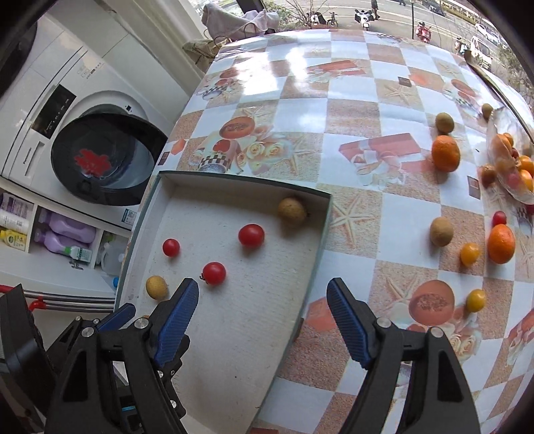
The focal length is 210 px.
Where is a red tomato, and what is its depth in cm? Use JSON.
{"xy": [251, 235], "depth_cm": 17.7}
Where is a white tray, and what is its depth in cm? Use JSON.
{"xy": [242, 327], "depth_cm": 17.4}
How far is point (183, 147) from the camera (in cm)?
28.0
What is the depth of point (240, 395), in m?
0.154
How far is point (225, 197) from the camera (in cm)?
22.1
